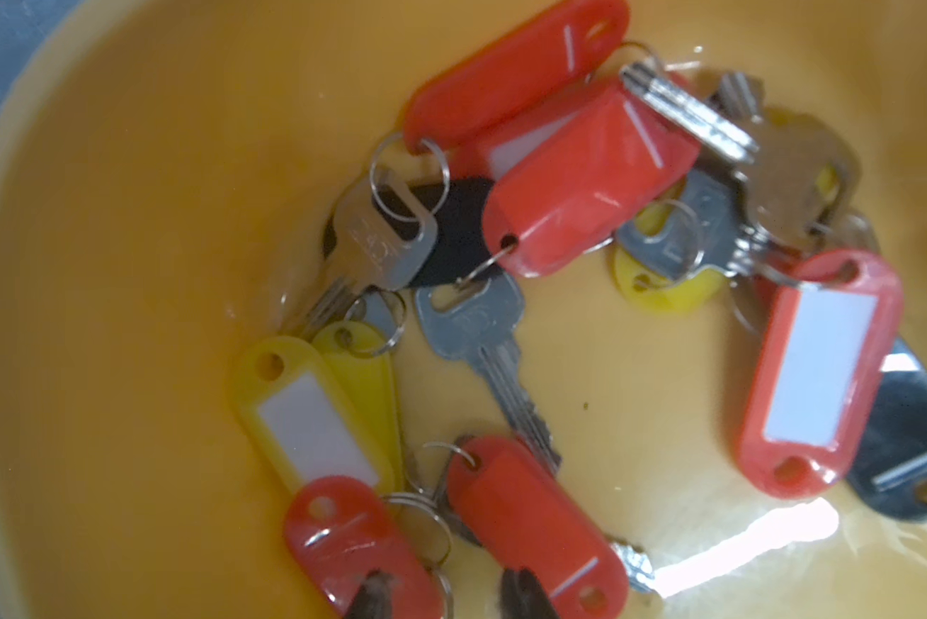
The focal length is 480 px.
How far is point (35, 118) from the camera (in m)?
0.06
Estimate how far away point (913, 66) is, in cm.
8.4
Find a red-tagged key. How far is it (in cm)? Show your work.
Location: (514, 506)
Edges: (501, 564), (572, 501)
Size in the image = √((572 - 501)² + (564 - 501)²) = 95 px
True size ≈ 2.1 cm
Depth = focal length × true size / size in the image = 480 × 2.1 / 95 = 10.6 cm
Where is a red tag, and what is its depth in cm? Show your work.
Location: (561, 45)
Edges: (497, 40), (534, 103)
Size in the image = √((534 - 497)² + (103 - 40)²) = 73 px
True size ≈ 1.4 cm
Depth = focal length × true size / size in the image = 480 × 1.4 / 73 = 9.2 cm
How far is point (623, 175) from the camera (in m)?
0.10
